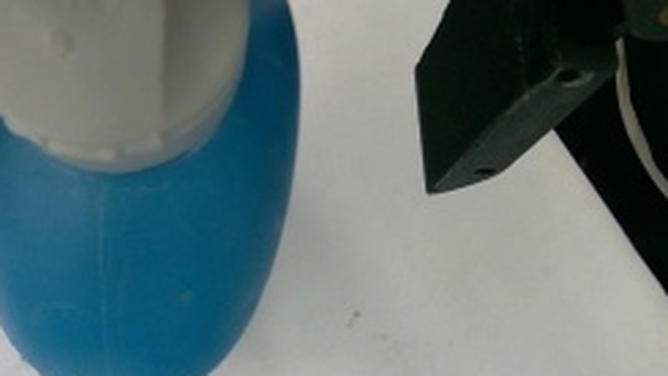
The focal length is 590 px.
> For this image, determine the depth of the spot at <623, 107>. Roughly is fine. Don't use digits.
four hundred nine millimetres
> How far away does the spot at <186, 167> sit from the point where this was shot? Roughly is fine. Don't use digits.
sixty-three millimetres
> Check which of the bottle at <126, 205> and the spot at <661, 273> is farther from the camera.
the spot at <661, 273>
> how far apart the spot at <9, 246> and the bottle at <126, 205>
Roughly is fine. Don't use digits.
twenty-one millimetres
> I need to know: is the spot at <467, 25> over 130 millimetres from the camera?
no
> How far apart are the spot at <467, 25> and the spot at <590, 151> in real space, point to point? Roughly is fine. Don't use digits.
three hundred sixty-nine millimetres
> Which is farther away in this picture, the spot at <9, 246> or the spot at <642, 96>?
the spot at <642, 96>
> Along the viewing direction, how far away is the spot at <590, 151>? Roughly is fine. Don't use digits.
four hundred twenty-five millimetres
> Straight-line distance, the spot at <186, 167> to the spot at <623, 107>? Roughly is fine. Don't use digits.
four hundred two millimetres
